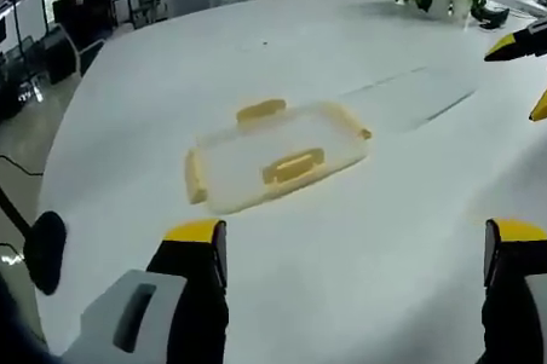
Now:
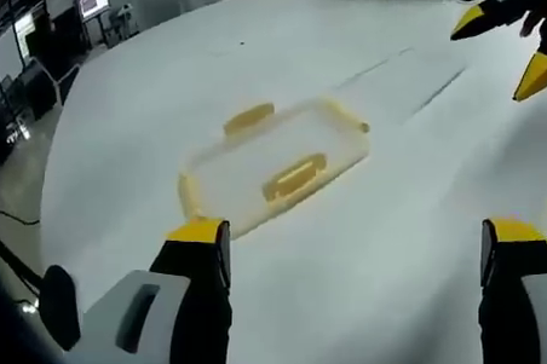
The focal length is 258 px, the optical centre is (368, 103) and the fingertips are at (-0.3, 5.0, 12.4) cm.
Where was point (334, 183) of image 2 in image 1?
[330, 177]
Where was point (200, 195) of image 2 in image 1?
[204, 171]
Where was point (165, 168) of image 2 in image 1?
[173, 145]
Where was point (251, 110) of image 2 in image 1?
[263, 103]
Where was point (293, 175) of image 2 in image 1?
[292, 164]
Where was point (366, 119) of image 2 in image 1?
[368, 126]
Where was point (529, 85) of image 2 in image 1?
[543, 107]
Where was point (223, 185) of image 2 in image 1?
[227, 165]
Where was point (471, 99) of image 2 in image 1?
[475, 121]
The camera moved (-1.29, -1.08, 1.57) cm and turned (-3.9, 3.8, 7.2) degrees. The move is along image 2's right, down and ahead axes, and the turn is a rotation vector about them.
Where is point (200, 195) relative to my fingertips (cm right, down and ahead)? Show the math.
Match in image 1: (204, 171)
Lens distortion: too large to triangulate
Depth: about 19.3 cm
Right of the camera: about -15.9 cm
Down from the camera: about 8.7 cm
Offset = (right, down, depth) - fingertips = (-15.9, 8.7, 19.3) - (-0.3, 5.0, 12.4) = (-15.6, 3.7, 6.9) cm
Between the fingers? no
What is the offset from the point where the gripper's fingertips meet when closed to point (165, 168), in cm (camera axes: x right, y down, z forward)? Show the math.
Match in image 1: (173, 145)
Lens distortion: too large to triangulate
Depth: about 21.3 cm
Right of the camera: about -22.7 cm
Down from the camera: about 7.3 cm
Offset = (right, down, depth) - fingertips = (-22.7, 7.3, 21.3) - (-0.3, 5.0, 12.4) = (-22.4, 2.3, 8.9) cm
Between the fingers? no
